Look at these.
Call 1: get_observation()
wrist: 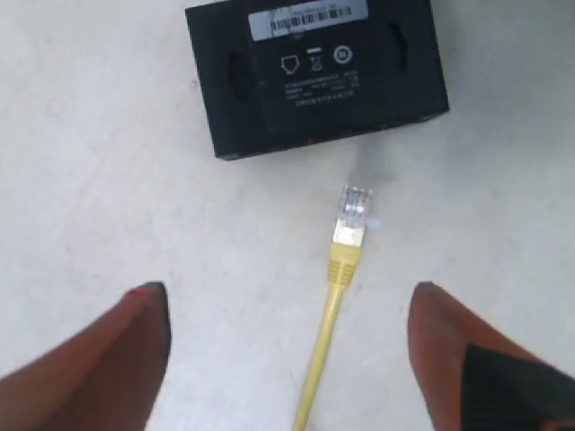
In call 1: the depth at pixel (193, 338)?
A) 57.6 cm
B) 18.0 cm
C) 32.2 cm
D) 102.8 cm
B) 18.0 cm
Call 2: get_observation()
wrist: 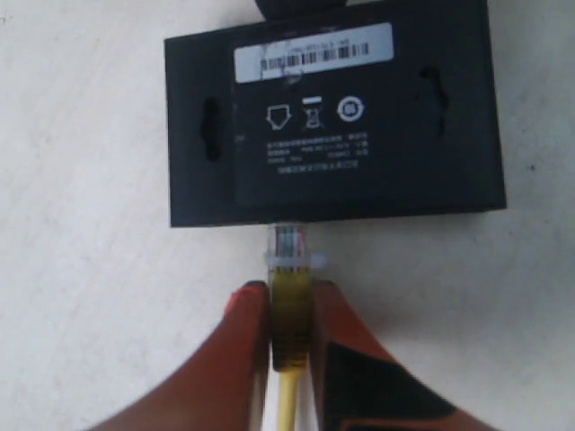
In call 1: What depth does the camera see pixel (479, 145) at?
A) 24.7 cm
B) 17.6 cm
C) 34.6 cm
B) 17.6 cm
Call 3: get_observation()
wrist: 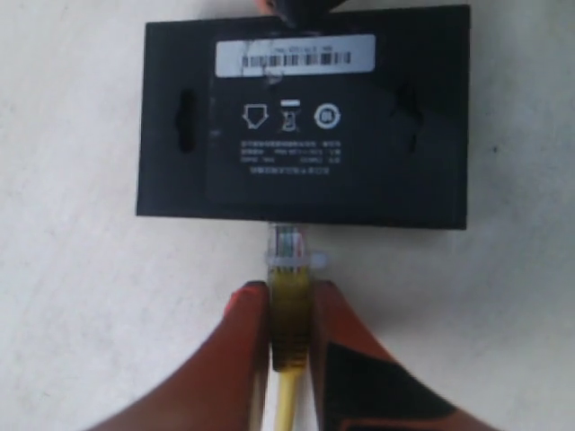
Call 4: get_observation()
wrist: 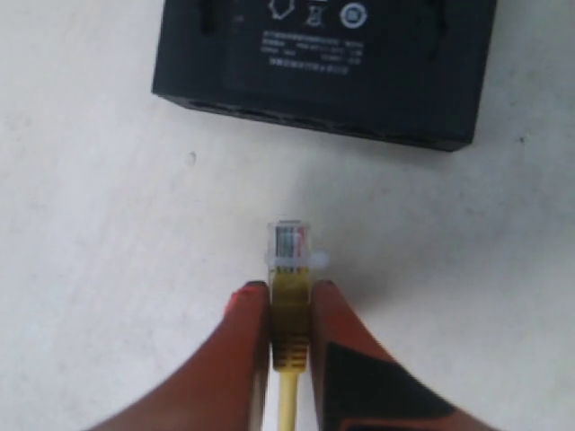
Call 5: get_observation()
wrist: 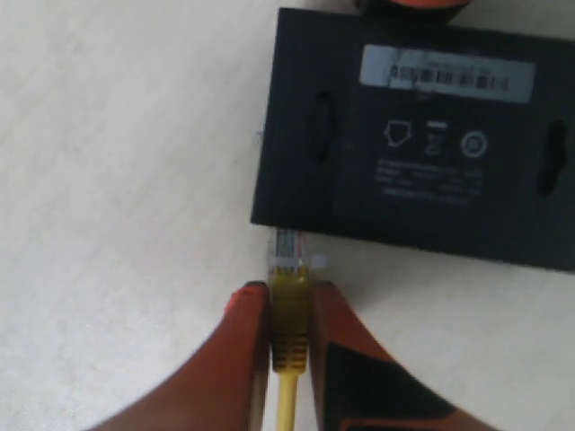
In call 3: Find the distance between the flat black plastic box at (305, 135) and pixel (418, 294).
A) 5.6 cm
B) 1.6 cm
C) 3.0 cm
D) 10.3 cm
A) 5.6 cm
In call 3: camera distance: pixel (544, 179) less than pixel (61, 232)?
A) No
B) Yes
B) Yes
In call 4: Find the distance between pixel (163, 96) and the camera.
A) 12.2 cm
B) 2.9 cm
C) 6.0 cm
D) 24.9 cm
A) 12.2 cm
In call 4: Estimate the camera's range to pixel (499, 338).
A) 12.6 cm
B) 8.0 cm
A) 12.6 cm
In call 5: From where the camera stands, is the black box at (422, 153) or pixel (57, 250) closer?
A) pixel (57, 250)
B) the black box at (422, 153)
B) the black box at (422, 153)
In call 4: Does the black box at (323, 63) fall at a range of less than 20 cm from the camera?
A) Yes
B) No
A) Yes
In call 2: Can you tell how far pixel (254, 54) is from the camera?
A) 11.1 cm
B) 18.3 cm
A) 11.1 cm
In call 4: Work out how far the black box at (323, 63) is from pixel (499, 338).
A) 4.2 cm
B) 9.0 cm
B) 9.0 cm
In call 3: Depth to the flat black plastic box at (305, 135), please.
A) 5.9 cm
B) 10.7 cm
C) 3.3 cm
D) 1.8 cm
B) 10.7 cm
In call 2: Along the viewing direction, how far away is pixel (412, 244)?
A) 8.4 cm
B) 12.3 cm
B) 12.3 cm
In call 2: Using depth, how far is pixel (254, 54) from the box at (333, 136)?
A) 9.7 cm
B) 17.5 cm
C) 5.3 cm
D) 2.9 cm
D) 2.9 cm
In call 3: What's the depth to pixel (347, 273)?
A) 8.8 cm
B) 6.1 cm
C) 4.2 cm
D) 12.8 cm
D) 12.8 cm
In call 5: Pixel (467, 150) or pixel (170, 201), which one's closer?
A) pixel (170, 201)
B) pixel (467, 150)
B) pixel (467, 150)
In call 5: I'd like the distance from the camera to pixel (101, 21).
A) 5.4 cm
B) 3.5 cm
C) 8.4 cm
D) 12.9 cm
D) 12.9 cm
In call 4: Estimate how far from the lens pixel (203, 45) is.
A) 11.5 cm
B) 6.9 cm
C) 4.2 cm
A) 11.5 cm
